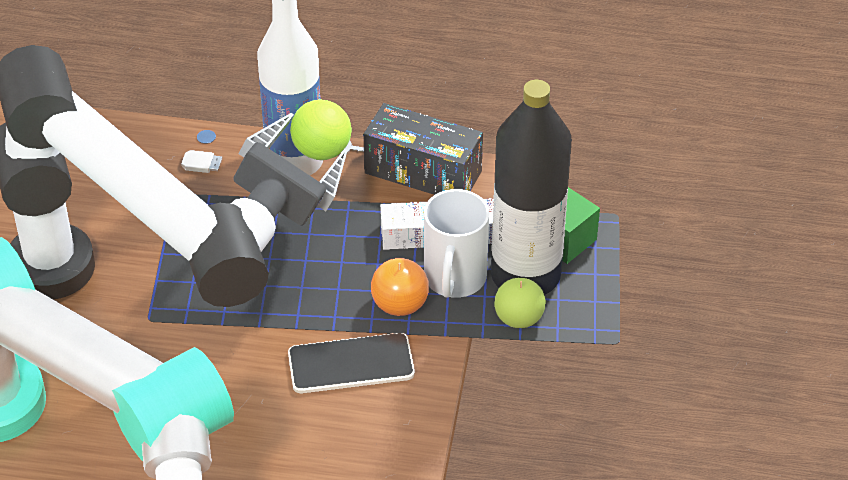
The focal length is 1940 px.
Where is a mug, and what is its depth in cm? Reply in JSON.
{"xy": [456, 242], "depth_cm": 231.9}
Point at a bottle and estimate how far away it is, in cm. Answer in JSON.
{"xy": [530, 191], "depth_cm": 225.4}
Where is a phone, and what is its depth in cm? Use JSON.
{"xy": [350, 362], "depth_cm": 231.3}
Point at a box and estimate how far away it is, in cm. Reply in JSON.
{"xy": [422, 151], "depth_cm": 246.6}
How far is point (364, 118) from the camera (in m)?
3.744
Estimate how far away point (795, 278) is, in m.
3.463
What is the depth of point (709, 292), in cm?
344.0
